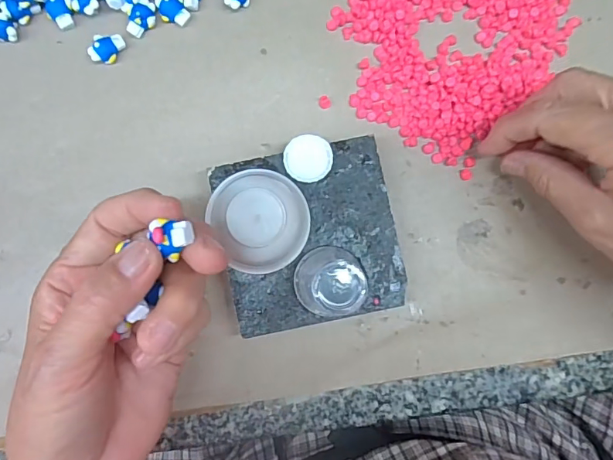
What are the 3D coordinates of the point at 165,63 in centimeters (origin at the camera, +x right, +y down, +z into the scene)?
(-8.8, -10.3, 26.9)

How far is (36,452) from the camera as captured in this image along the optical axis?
6.35 inches

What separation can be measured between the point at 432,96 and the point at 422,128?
2.0 cm

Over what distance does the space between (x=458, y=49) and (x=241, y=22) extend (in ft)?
0.440

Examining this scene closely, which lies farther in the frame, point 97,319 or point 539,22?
point 539,22

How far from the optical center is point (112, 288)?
0.509 ft

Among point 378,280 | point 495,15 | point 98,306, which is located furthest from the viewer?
point 495,15

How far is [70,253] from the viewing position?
7.17 inches

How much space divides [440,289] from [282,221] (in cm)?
11.5

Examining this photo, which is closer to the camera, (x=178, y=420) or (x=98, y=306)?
(x=98, y=306)

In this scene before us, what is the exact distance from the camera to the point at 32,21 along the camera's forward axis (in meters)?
0.263

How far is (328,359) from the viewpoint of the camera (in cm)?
27.2

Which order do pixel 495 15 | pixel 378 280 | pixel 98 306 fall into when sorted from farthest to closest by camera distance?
pixel 495 15, pixel 378 280, pixel 98 306

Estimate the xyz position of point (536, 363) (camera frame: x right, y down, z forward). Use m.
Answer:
(0.136, 0.080, 0.288)

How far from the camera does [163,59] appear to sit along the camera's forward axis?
269 millimetres

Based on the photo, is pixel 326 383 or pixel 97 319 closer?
pixel 97 319

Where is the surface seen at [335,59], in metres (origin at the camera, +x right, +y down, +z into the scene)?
(0.017, -0.105, 0.278)

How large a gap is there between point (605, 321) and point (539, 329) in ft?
0.129

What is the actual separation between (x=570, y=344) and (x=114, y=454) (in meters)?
0.260

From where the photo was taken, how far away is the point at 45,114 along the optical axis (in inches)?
10.48

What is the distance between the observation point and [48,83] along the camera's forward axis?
0.268 m

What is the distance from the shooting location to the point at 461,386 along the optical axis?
0.286 meters

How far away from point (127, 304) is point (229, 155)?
0.437 feet
